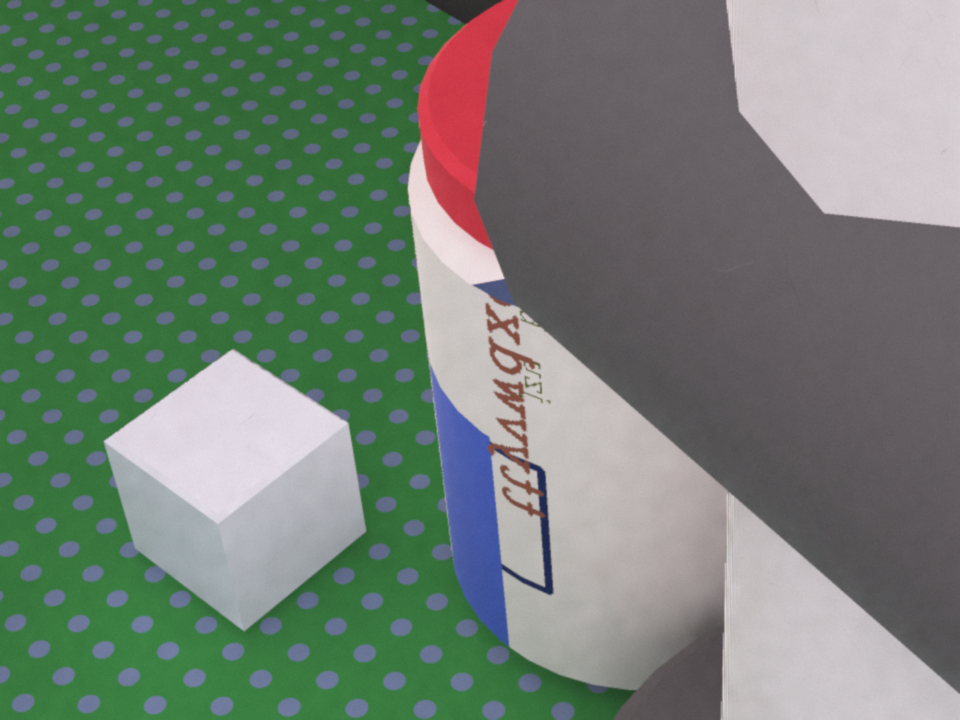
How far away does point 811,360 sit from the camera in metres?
0.202

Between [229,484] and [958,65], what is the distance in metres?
0.250

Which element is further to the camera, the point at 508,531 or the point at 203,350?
the point at 203,350

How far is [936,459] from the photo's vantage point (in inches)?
7.49

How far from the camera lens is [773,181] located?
20.4 cm

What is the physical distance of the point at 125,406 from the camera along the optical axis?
18.63 inches

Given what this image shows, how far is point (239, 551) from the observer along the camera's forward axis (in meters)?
0.402

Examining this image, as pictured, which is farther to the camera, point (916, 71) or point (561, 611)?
point (561, 611)

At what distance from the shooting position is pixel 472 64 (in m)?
0.348

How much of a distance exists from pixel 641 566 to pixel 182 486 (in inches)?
3.96

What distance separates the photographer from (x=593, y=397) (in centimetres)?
33.6

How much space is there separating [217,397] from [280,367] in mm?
62

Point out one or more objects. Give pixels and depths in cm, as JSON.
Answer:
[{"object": "block", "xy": [238, 487], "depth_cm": 39.8}]

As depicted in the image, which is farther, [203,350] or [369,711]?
[203,350]

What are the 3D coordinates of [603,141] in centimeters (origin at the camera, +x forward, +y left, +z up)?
(22.1, -1.4, 2.6)

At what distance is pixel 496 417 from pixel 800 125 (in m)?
0.164

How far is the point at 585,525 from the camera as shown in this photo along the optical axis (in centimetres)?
36.0

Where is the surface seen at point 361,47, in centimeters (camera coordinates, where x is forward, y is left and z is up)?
(58.3, 3.6, 9.6)
